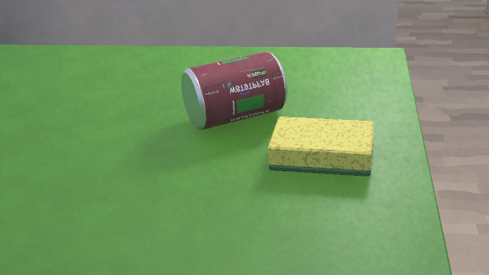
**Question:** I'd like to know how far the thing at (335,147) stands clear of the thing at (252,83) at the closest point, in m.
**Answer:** 0.037 m

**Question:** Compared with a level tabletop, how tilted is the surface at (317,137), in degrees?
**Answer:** 0°

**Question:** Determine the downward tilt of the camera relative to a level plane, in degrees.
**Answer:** 30°

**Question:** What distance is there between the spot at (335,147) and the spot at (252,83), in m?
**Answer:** 0.139 m

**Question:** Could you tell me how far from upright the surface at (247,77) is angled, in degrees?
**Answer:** 43°

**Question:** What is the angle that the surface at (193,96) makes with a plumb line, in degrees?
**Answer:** 1°

